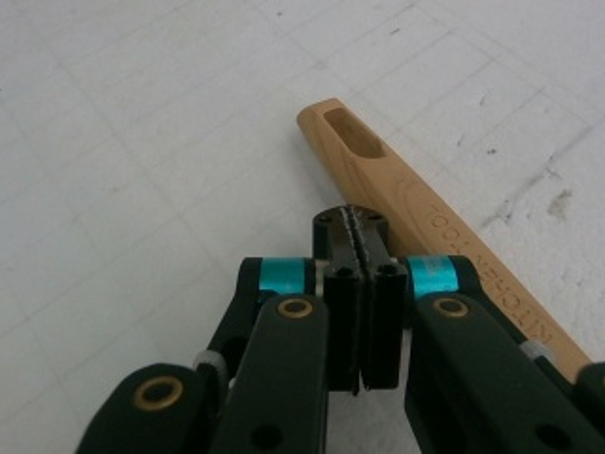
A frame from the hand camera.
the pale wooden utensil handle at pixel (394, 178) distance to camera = 10.1 cm
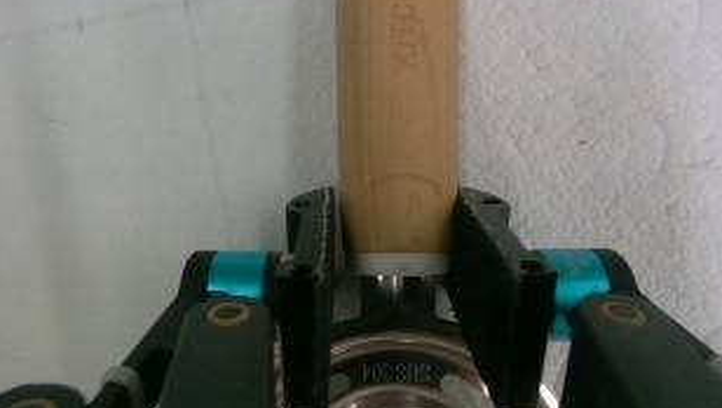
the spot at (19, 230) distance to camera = 10.8 cm
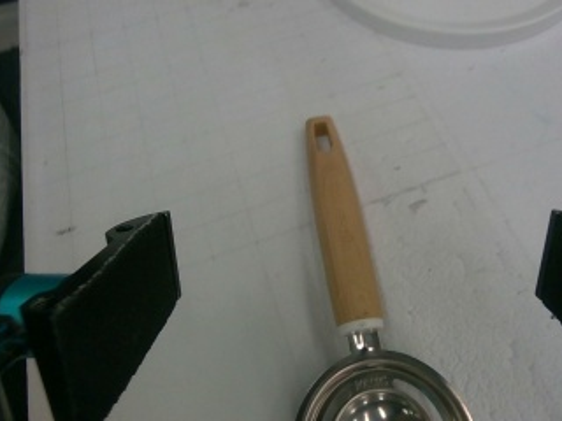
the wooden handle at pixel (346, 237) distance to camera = 17.8 cm
